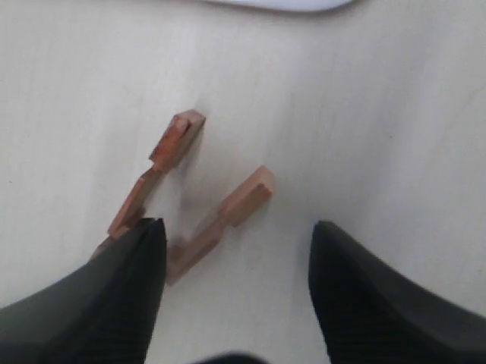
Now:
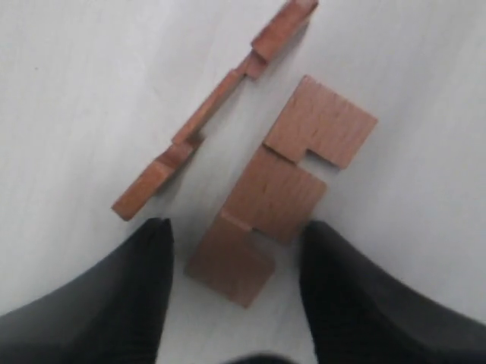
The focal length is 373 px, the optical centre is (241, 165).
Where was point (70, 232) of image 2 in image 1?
hidden
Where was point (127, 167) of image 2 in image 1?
[89, 246]
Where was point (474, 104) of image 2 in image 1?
[339, 164]
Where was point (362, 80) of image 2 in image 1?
[252, 158]
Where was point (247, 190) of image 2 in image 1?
[182, 251]
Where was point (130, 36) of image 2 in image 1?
[75, 150]
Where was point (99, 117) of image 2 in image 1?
[62, 211]
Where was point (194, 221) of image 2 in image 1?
hidden
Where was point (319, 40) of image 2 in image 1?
[214, 133]
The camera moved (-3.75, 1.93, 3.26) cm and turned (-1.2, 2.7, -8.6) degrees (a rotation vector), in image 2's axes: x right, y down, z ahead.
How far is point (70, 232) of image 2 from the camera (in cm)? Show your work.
Same point in image 1: hidden, so can't triangulate
Depth by eye ≈ 12.9 cm
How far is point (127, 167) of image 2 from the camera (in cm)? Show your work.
Same point in image 1: (89, 246)
Lens distortion: small
Corrected for the turn = (89, 246) rotated by (1.2, -2.7, 8.6) degrees = (59, 214)
Disparity in x = 59 - 127 = -68 px
Pixels from centre = 59 - 241 = -182 px
Depth = (focal length × move right - pixels from centre × move ahead) / disparity = (373 × (-3.75) - (-182) × 3.26) / (-68) = (-1398.75 - (-593.32)) / (-68) = -805.43 / (-68) = 11.8 cm
